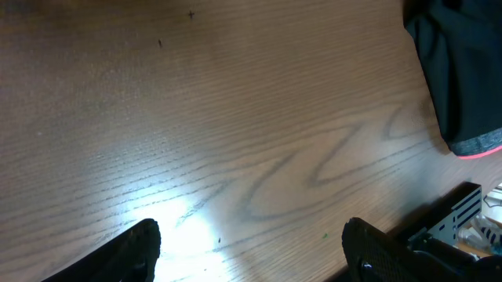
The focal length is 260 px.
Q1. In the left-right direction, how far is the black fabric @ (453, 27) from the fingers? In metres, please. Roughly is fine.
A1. right 0.28 metres

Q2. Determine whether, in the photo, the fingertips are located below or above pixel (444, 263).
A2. above

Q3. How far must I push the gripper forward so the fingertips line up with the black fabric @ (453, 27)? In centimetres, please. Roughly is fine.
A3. about 31 centimetres

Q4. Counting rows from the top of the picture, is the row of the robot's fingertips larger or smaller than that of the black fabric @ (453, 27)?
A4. larger

